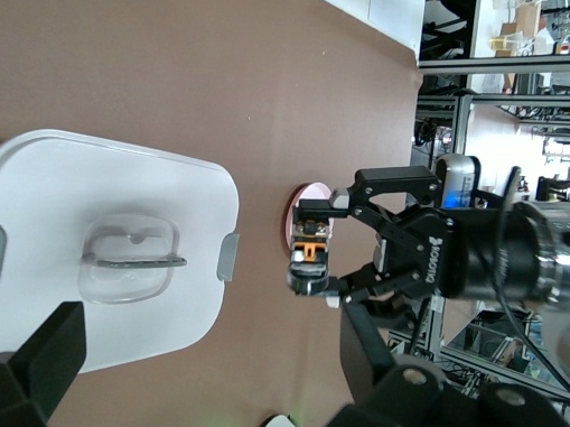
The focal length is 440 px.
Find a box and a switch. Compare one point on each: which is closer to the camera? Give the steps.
Box: at (102, 170), depth ≈ 43.1 cm
Switch: at (309, 251), depth ≈ 35.1 cm
Comparison: 35.1 < 43.1
Closer to the camera: switch
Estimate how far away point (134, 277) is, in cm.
47.4
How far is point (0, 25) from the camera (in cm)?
48.6
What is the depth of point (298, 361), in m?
1.053
